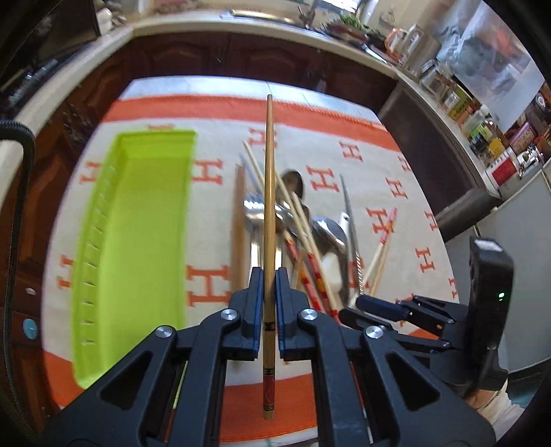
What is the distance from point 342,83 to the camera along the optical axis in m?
0.75

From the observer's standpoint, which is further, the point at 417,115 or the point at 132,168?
the point at 417,115

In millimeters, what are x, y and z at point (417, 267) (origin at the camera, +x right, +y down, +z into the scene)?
(248, 88, 287)

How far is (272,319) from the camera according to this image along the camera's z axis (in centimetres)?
10.2

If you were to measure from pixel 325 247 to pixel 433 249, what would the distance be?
256mm

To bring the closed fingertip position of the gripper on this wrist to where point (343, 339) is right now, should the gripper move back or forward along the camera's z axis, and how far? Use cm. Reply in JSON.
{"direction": "back", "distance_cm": 6.4}

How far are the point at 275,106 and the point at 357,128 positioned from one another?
0.663 ft

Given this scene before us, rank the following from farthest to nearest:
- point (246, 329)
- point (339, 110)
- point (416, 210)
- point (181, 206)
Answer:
point (339, 110), point (416, 210), point (181, 206), point (246, 329)

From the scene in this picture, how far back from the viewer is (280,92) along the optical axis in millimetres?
442

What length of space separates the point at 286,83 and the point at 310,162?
60.4 centimetres

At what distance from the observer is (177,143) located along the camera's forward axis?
0.833 feet

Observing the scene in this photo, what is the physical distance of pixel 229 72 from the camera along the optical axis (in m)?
0.66

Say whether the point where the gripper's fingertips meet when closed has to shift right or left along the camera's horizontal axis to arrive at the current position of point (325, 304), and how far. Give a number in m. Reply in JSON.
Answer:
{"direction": "right", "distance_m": 0.064}

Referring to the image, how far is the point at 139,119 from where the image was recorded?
299 millimetres

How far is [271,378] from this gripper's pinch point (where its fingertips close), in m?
0.07

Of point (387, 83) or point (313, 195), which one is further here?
point (387, 83)

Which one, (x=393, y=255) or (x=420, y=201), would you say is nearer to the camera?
(x=393, y=255)

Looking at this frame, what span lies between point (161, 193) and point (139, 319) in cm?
15.4

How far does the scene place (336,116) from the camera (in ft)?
1.45

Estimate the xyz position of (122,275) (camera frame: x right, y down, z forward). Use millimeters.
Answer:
(-161, 66, 183)

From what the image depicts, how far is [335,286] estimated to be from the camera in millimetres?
233

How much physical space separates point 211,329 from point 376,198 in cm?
34.7

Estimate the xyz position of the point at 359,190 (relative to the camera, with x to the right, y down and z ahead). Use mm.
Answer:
(149, -42, 333)

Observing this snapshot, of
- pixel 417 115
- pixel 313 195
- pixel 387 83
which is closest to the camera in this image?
pixel 313 195

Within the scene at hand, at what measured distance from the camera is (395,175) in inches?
15.38

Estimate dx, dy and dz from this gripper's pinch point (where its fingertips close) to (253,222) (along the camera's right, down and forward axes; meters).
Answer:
(-0.020, -0.027, 0.115)

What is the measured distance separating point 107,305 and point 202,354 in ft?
0.63
